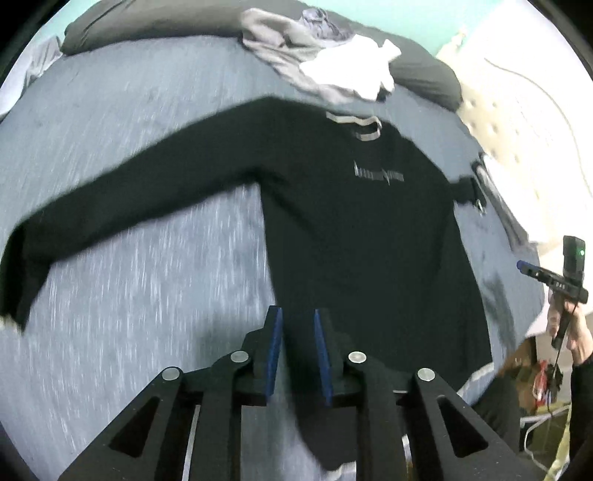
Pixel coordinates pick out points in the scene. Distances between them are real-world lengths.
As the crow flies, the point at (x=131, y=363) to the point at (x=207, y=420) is 0.174 metres.
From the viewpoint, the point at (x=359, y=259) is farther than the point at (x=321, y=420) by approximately 0.098 metres.
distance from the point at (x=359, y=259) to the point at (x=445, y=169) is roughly 0.530 metres
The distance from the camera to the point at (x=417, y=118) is 0.659 metres.
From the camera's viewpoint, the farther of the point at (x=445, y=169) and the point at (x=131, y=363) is the point at (x=445, y=169).
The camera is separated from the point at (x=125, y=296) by 0.176 metres.
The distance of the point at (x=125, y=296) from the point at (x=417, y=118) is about 0.955 metres.
